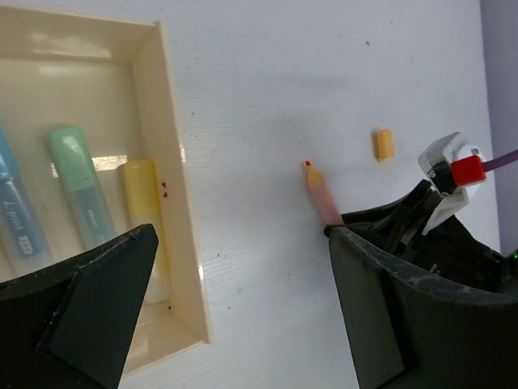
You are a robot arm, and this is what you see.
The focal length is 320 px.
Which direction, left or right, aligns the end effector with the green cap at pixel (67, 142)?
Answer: left
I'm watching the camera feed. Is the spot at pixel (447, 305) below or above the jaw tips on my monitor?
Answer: below
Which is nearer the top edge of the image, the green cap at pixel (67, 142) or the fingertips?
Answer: the green cap at pixel (67, 142)
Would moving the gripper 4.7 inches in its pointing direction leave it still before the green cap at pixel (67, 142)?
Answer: nope
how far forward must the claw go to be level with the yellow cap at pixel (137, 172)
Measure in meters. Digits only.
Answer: 0.093
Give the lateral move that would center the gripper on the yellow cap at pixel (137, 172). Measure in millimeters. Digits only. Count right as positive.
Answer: -87
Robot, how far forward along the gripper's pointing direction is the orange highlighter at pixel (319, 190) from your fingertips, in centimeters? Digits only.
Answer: 17.0
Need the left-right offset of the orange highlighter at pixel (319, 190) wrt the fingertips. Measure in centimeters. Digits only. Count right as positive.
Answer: +8.4
